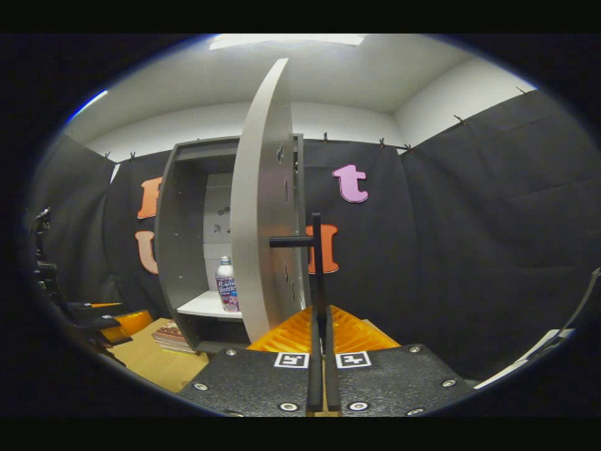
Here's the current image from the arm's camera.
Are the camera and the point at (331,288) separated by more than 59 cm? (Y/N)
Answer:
Y
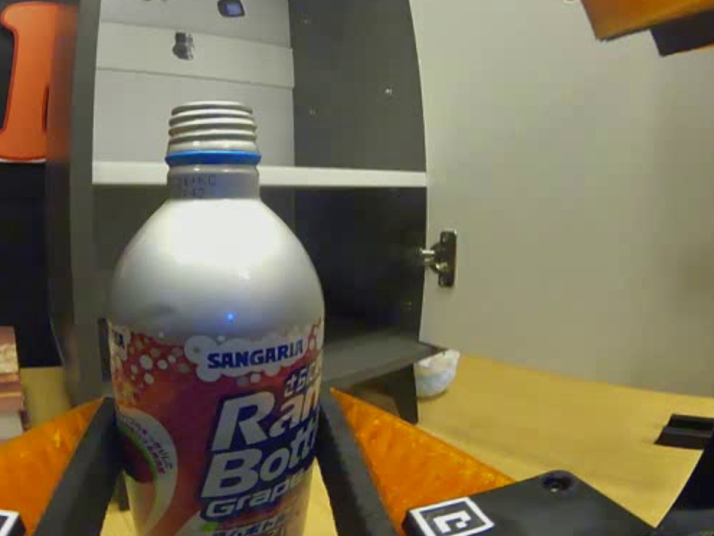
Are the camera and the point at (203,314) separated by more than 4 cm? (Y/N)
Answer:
Y
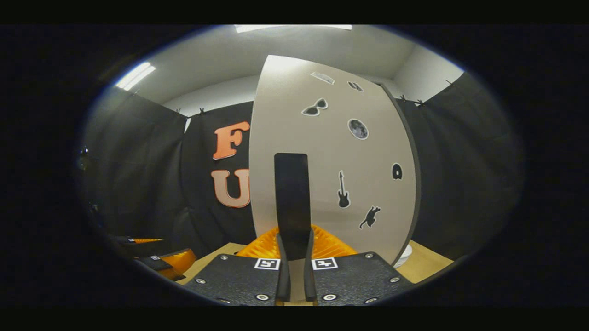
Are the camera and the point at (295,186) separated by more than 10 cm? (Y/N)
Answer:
Y
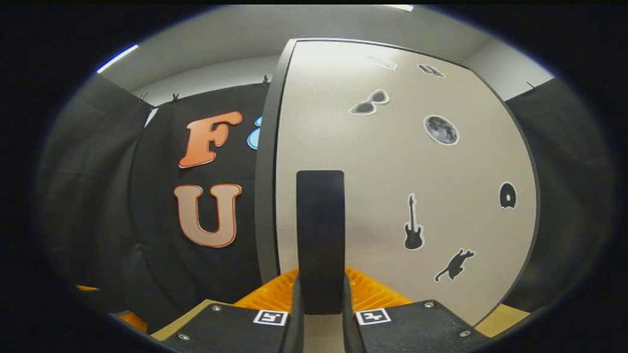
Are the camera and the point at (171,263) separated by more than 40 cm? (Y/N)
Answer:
Y
